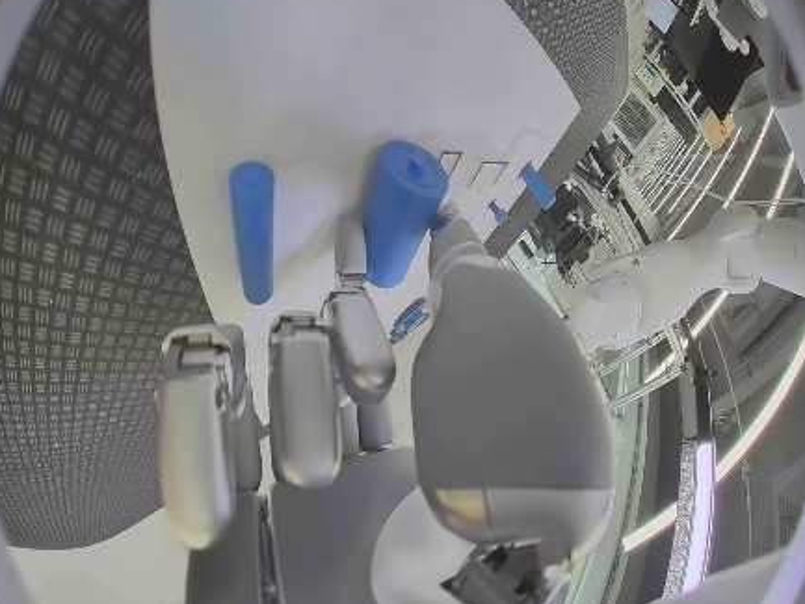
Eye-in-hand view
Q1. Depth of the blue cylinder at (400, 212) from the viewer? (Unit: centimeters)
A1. 10.7 cm

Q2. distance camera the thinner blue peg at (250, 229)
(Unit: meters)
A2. 0.071 m

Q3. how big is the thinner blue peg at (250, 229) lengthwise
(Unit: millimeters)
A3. 47 mm

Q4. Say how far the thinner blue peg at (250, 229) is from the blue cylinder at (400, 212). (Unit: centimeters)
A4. 6.1 cm

